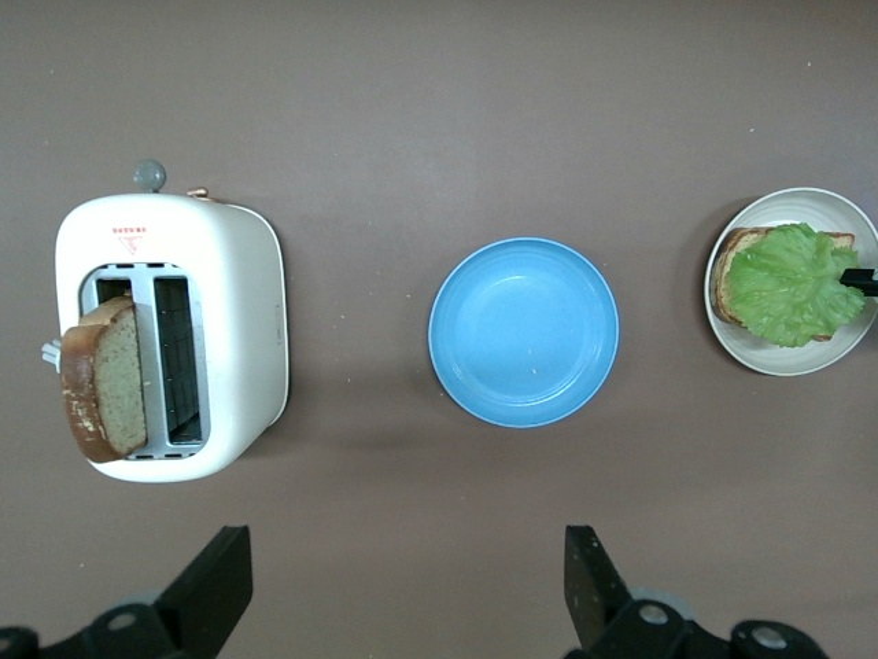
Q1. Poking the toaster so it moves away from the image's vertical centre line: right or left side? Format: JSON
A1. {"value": "right"}

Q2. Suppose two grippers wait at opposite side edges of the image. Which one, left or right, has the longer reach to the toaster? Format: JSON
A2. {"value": "right"}

